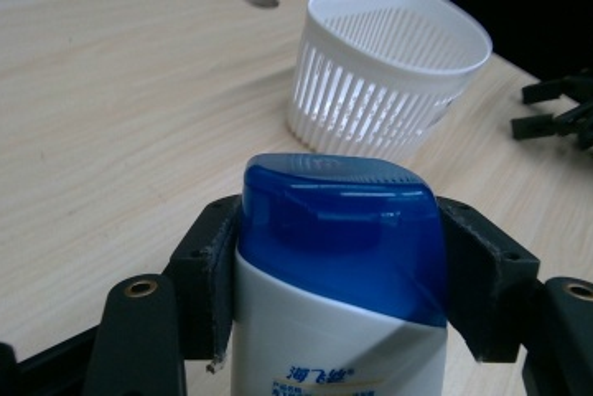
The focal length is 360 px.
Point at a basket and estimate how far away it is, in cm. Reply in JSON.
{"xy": [424, 37], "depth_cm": 33.1}
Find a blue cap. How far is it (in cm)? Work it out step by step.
Pixel: (341, 231)
Endpoints: (242, 210), (444, 250)
Apparent size = sqrt((444 - 242)**2 + (250 - 210)**2) = 206 px
Actual size ~ 4.7 cm
Distance from the camera = focal length * actual size / apparent size = 360 * 4.7 / 206 = 8.2 cm
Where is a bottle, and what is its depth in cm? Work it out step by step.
Pixel: (340, 334)
Endpoints: (234, 274), (445, 274)
Apparent size = 445 - 234 = 211 px
Actual size ~ 4.8 cm
Distance from the camera = focal length * actual size / apparent size = 360 * 4.8 / 211 = 8.2 cm
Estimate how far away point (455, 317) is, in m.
0.085
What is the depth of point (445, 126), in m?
0.381
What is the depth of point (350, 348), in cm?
7.5
